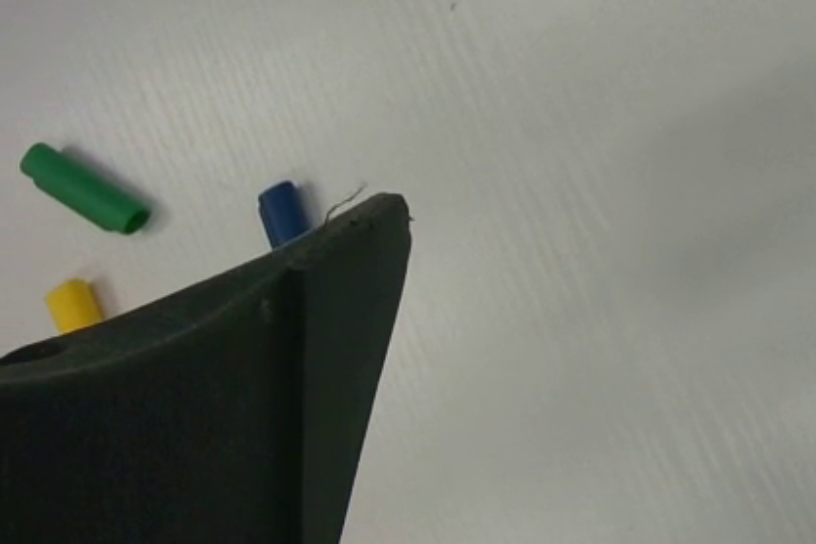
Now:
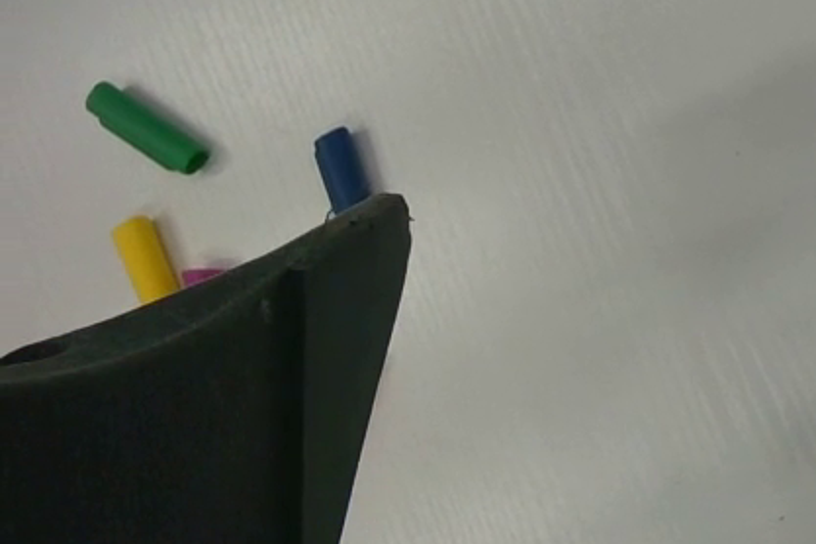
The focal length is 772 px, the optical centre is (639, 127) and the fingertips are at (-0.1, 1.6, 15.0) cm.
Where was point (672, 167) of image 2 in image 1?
[620, 208]
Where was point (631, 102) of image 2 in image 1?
[577, 148]
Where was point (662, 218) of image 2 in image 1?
[612, 259]
